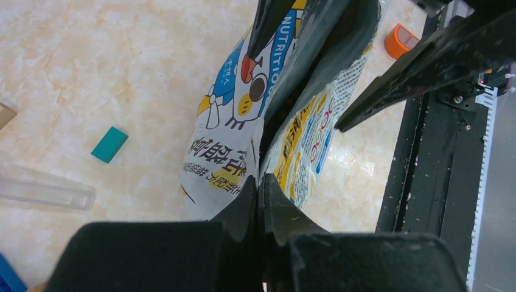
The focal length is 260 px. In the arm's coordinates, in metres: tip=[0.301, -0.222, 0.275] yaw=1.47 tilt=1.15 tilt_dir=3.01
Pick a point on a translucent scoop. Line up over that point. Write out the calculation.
Translucent scoop: at (22, 191)
Where the gripper would land: (262, 180)
Error right in the image ~ -0.321 m
Error up in the image ~ 0.015 m (measured in the arm's xy plane; from this camera angle, the point appears below the landing spot)
Image right, in the arm's axes = (cos(yaw), sin(yaw)) = (cos(1.47), sin(1.47)) = (0.101, 0.995)
Image up, in the arm's axes = (-sin(yaw), cos(yaw)) = (-0.995, 0.101)
Move = error right * image right + error up * image up = -0.321 * (0.101, 0.995) + 0.015 * (-0.995, 0.101) = (-0.047, -0.318) m
New position = tip + move = (0.301, -0.222) + (-0.047, -0.318) = (0.254, -0.540) m
Distance to move = sqrt((-0.047)**2 + (-0.318)**2) = 0.321 m
Lined up before moving (within 0.02 m)? 0.321 >= 0.02, so no
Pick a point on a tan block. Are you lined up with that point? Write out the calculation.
Tan block: at (8, 114)
Where the gripper would land: (262, 180)
Error right in the image ~ -0.353 m
Error up in the image ~ 0.123 m
Image right, in the arm's axes = (cos(yaw), sin(yaw)) = (cos(1.47), sin(1.47)) = (0.101, 0.995)
Image up, in the arm's axes = (-sin(yaw), cos(yaw)) = (-0.995, 0.101)
Move = error right * image right + error up * image up = -0.353 * (0.101, 0.995) + 0.123 * (-0.995, 0.101) = (-0.158, -0.339) m
New position = tip + move = (0.301, -0.222) + (-0.158, -0.339) = (0.143, -0.561) m
Distance to move = sqrt((-0.158)**2 + (-0.339)**2) = 0.374 m
Lined up (within 0.02 m)? 0.374 >= 0.02, so no
